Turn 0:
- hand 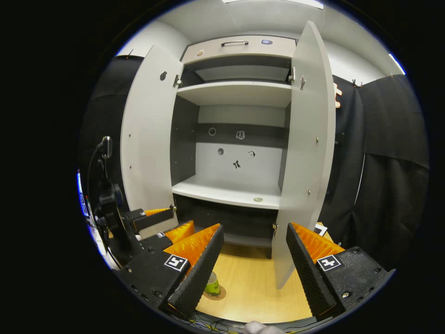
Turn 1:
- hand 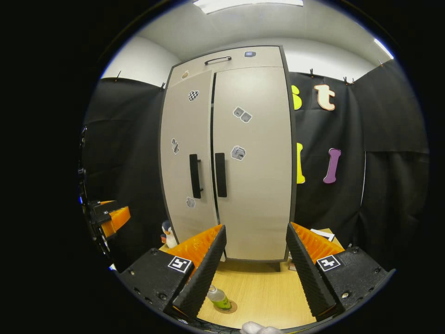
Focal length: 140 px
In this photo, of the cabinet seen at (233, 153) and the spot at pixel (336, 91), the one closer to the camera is the cabinet seen at (233, 153).
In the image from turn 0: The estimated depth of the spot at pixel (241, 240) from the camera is 485 mm.
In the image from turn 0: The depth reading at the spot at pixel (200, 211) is 686 mm.
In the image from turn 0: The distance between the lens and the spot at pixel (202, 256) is 85 mm.
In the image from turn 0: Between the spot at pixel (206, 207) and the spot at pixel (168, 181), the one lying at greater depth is the spot at pixel (206, 207).
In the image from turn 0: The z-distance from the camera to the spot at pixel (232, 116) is 678 mm.
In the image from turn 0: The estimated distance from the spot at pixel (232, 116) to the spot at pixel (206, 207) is 556 mm.
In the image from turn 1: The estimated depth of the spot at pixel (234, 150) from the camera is 391 mm.
